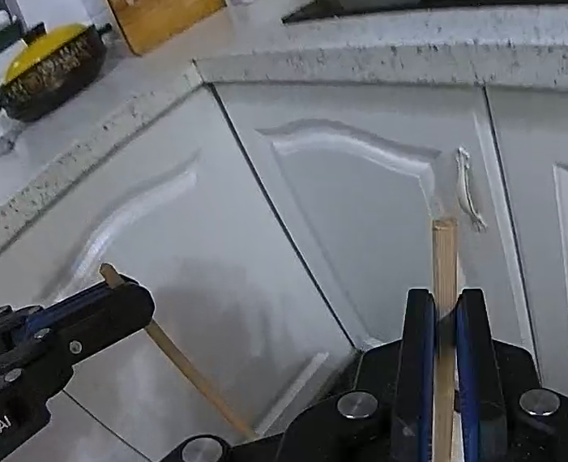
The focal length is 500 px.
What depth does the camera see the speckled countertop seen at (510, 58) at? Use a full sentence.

The picture puts the speckled countertop seen at (510, 58) at a depth of 330mm.

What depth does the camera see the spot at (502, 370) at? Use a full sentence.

The picture puts the spot at (502, 370) at a depth of 85mm.

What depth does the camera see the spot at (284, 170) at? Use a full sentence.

The picture puts the spot at (284, 170) at a depth of 749mm.

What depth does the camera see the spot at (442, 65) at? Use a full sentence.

The picture puts the spot at (442, 65) at a depth of 383mm.

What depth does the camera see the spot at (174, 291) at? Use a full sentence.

The picture puts the spot at (174, 291) at a depth of 776mm.

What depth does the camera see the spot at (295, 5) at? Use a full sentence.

The picture puts the spot at (295, 5) at a depth of 691mm.

